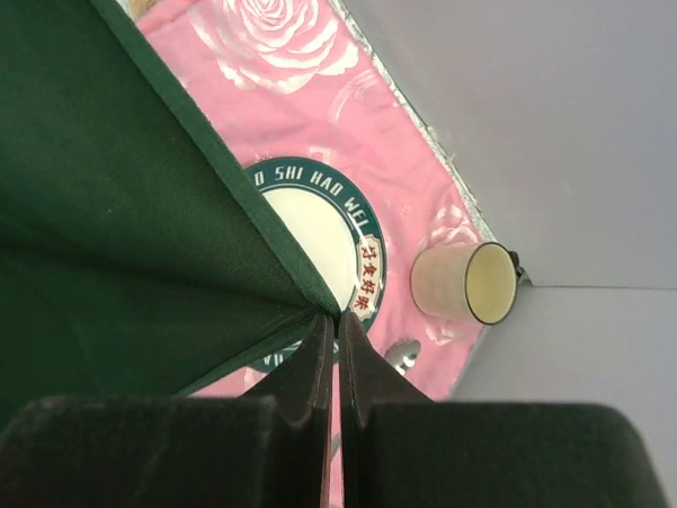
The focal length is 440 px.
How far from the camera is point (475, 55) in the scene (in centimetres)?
45.6

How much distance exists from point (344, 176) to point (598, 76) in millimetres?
249

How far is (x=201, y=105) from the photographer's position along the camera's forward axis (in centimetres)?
37.5

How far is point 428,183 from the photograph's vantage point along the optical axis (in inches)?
20.12

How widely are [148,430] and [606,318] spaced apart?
624 mm

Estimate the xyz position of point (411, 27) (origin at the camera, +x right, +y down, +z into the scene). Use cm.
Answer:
(7.8, -24.1, 47.4)

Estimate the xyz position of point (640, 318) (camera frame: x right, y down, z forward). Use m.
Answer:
(0.360, 0.076, 0.517)

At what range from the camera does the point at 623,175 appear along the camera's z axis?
453mm

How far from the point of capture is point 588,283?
0.60m

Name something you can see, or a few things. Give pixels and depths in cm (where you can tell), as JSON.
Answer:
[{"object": "cup", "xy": [465, 283], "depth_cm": 44.8}, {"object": "pink rose placemat", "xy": [319, 103], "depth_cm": 43.6}, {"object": "silver spoon", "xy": [403, 353], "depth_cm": 48.8}, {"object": "napkin", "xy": [116, 215]}, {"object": "plate", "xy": [319, 238], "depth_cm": 43.6}]

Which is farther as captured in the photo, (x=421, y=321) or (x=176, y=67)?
(x=421, y=321)

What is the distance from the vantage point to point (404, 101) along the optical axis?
530 mm

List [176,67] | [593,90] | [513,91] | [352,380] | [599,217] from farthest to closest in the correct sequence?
[599,217] > [513,91] > [593,90] > [176,67] > [352,380]

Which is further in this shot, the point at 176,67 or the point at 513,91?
the point at 513,91

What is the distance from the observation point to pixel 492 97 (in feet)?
1.57

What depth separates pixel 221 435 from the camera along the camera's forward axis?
0.03 meters

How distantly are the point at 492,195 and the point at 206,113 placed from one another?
381mm

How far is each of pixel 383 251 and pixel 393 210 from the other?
0.173 ft
